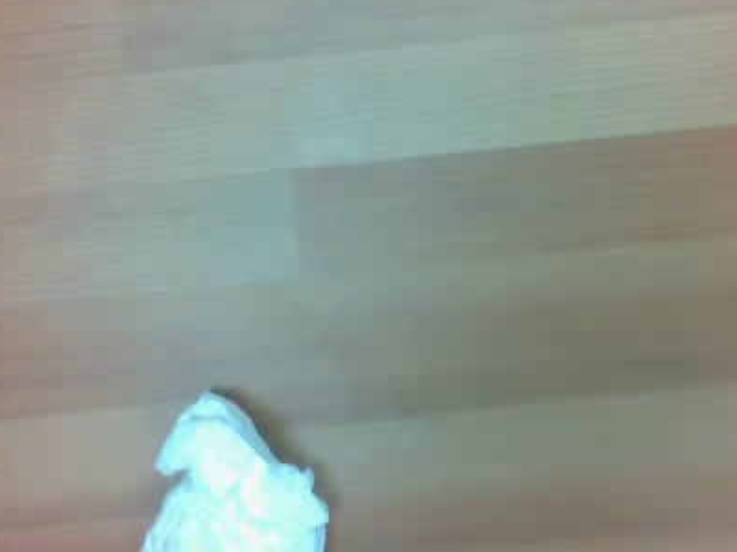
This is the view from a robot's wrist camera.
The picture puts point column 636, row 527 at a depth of 455 millimeters.
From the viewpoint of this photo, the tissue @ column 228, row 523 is 450 millimeters away.
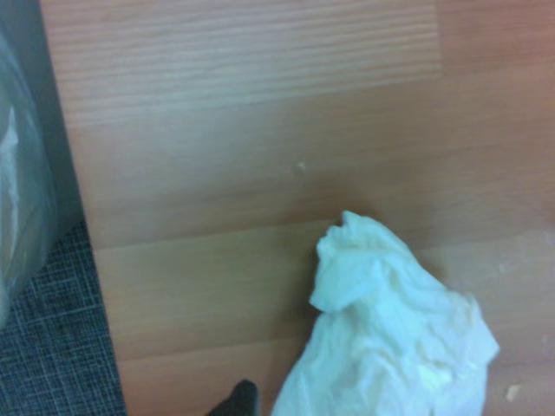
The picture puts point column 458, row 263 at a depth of 220 millimeters.
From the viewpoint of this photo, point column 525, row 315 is 226 millimeters away.
